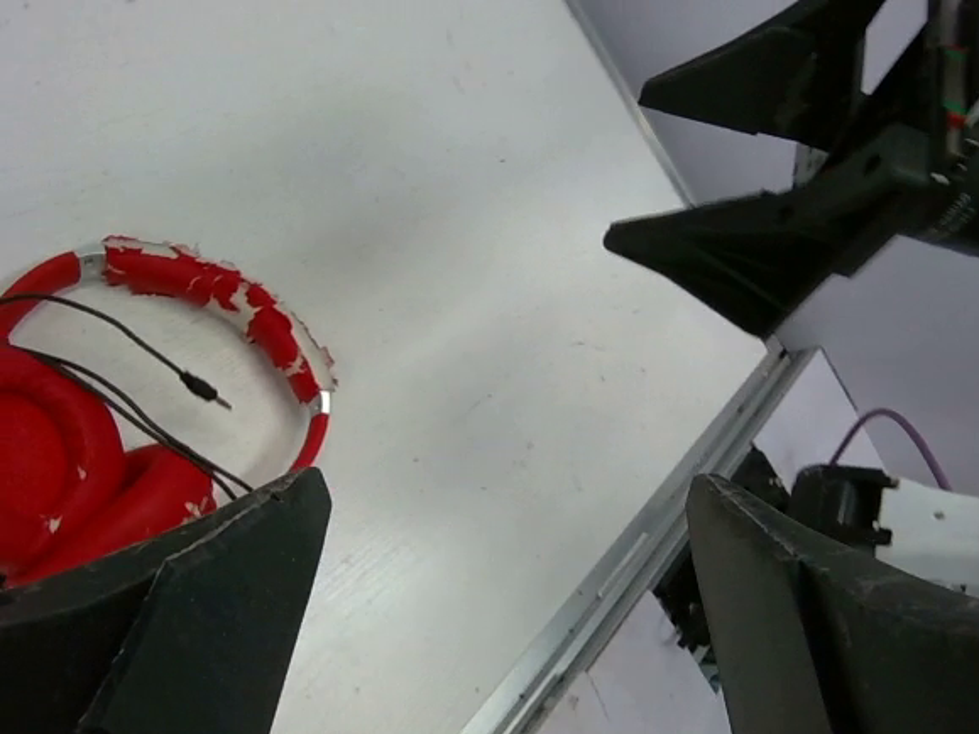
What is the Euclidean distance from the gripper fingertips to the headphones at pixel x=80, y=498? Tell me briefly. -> Around 8.7 inches, I'd say.
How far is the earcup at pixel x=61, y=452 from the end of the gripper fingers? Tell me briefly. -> 9.2 inches from the fingertips.
